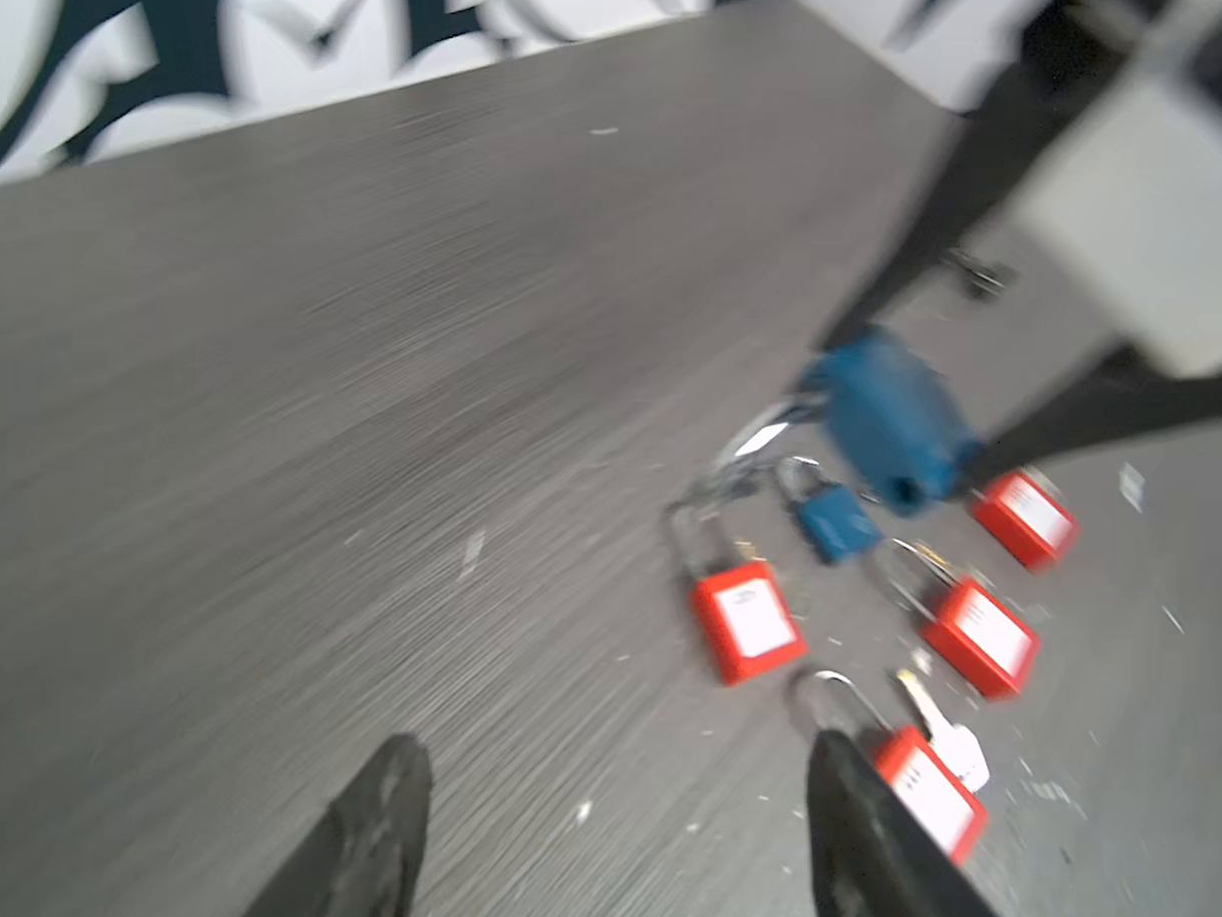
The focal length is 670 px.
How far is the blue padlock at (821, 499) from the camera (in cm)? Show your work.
Actual size ~ 6.7 cm
Edges: (794, 456), (856, 555)
Size in pixels = sqrt((856 - 794)**2 + (555 - 456)**2) = 117 px
Depth = focal length * actual size / size in pixels = 670 * 6.7 / 117 = 38.4 cm
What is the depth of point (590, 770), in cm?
29.2
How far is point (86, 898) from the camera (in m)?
0.233
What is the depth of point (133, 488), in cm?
31.4
